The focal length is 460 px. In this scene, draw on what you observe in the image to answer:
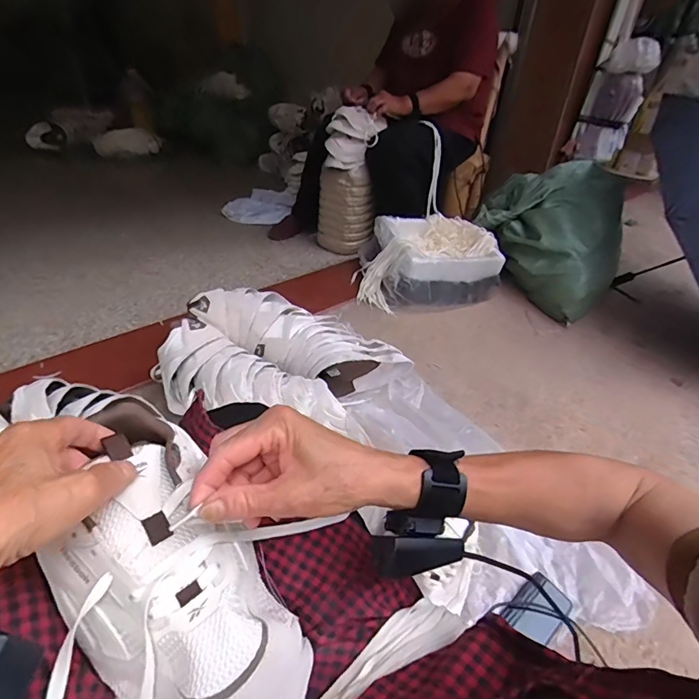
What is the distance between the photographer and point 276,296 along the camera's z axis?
1.07m

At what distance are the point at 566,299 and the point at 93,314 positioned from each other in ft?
4.47

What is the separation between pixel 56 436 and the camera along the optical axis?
0.28 m

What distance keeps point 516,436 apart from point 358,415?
1.253 ft

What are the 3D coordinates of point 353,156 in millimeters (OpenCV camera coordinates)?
(13, -580, 1377)

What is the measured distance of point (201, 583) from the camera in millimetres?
307

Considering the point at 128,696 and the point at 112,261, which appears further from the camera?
the point at 112,261

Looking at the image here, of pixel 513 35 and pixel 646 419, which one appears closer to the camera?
pixel 646 419

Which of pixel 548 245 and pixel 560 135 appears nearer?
pixel 548 245

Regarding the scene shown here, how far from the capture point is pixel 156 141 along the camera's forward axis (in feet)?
7.83

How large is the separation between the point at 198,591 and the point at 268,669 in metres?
0.07

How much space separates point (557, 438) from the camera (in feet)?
3.63

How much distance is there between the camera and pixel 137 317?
1.19m

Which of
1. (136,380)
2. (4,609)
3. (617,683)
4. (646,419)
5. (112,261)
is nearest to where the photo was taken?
(617,683)

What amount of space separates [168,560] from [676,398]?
4.676ft

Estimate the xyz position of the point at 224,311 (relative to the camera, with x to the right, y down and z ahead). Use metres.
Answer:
(-0.270, -0.083, 0.989)

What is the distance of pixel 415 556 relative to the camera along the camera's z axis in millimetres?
333

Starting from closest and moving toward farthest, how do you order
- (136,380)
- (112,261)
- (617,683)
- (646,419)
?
(617,683), (136,380), (646,419), (112,261)

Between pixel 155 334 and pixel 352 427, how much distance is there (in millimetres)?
558

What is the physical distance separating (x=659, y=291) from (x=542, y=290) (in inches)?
29.15

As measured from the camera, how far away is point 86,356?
102.2 centimetres

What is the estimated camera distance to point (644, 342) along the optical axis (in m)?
1.50

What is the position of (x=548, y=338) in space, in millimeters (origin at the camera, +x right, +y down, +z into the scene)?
(603, -32, 1389)
